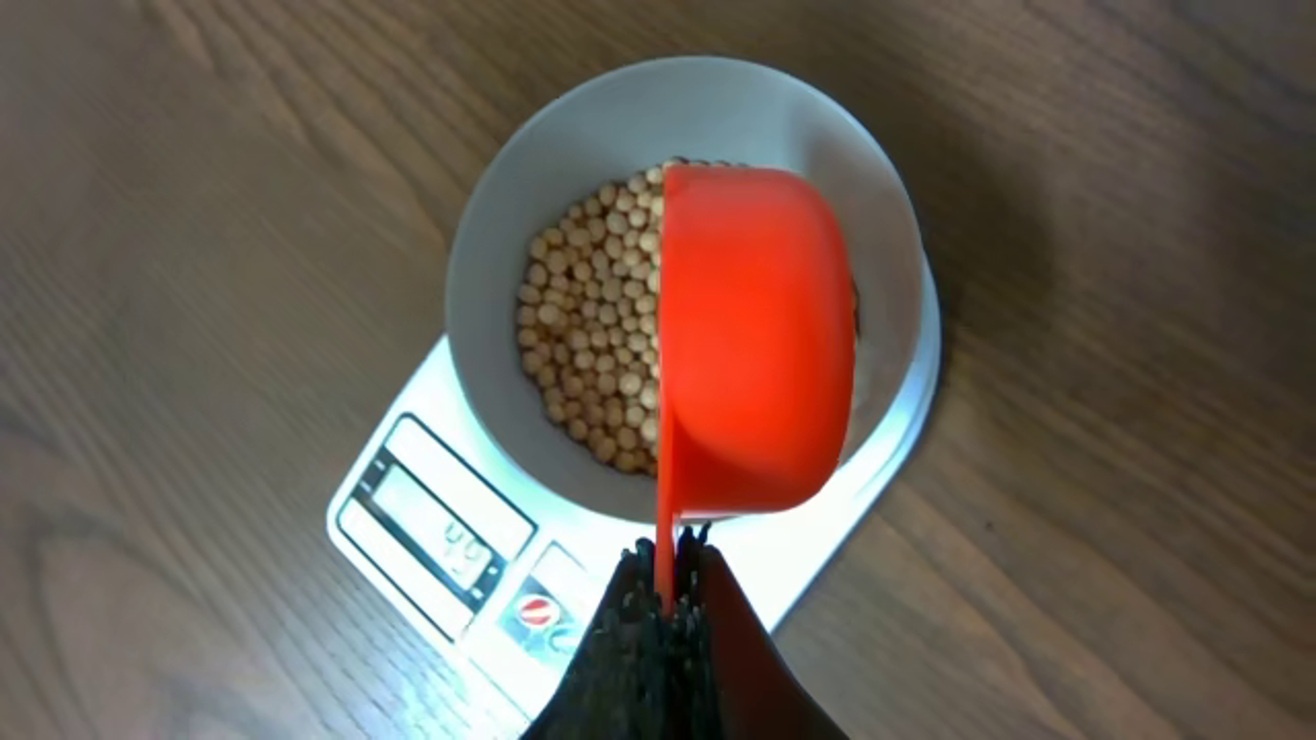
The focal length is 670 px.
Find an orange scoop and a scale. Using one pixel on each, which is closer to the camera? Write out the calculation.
Orange scoop: pixel (755, 309), depth ≈ 9.4 cm
Scale: pixel (486, 556), depth ≈ 23.4 cm
Compare the depths: 9.4 < 23.4
Closer: orange scoop
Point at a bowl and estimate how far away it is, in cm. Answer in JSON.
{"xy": [683, 105], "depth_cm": 18.2}
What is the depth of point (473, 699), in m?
0.25
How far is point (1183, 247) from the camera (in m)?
0.22
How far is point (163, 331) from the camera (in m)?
0.30
